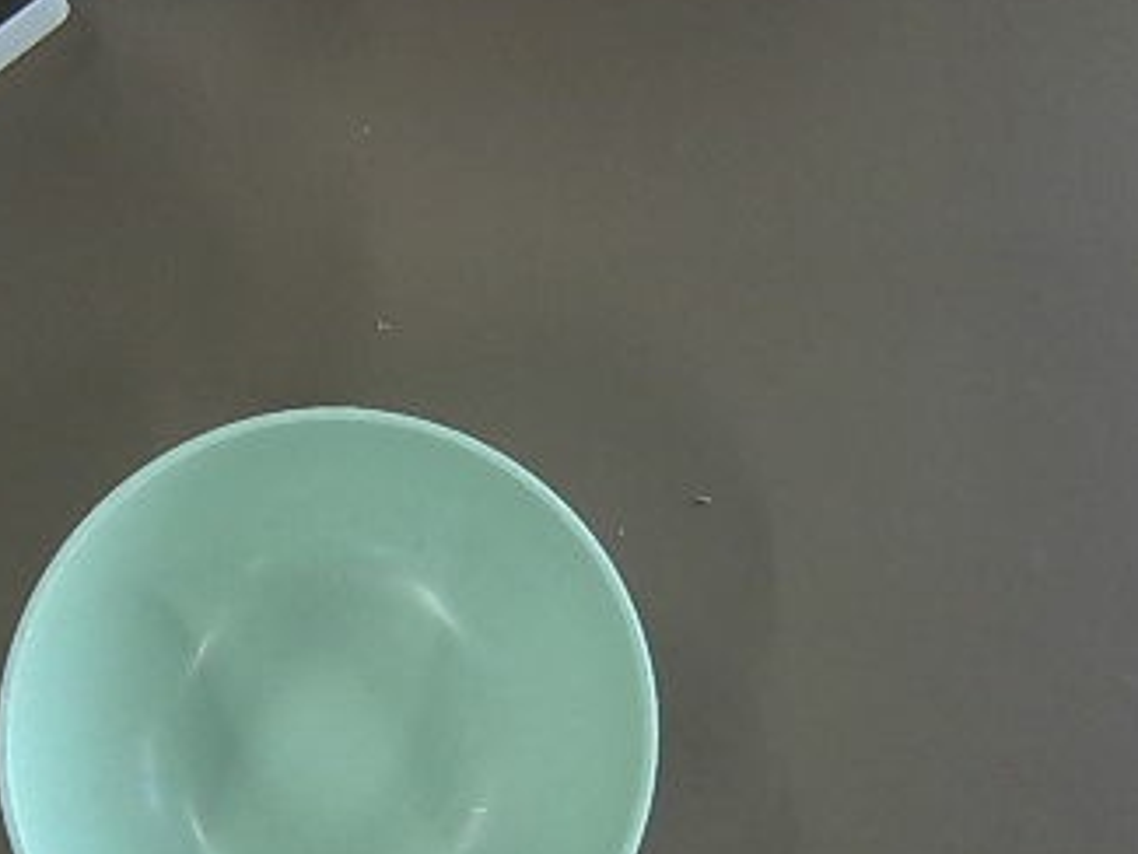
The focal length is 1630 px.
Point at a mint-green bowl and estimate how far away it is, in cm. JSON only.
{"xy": [330, 684], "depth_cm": 38.8}
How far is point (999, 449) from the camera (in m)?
0.407
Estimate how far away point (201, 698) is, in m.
0.383
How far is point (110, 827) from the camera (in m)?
0.354
